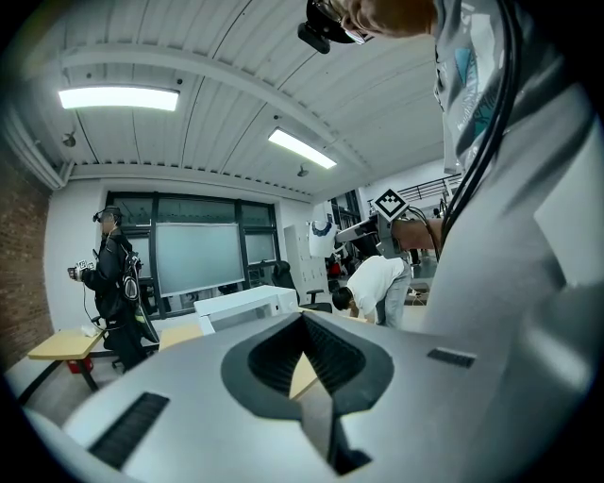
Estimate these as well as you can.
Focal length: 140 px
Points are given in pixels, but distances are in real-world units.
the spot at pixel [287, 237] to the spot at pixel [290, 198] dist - 1.08 meters
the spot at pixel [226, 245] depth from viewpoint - 2.61 meters
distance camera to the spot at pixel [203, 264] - 2.25 meters
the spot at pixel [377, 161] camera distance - 2.62 meters
